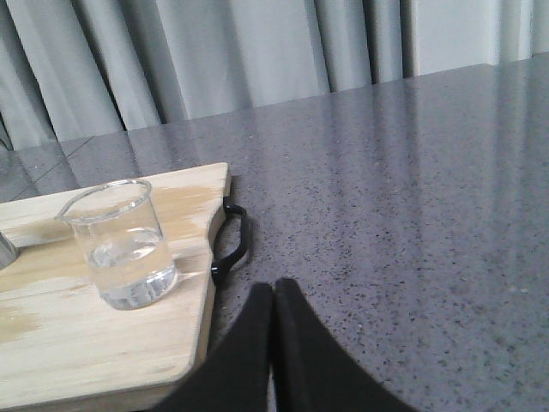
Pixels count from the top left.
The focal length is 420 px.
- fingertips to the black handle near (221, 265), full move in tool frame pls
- 35 millimetres to the left, 65 millimetres down, 139 millimetres forward
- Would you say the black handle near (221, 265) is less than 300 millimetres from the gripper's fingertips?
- yes
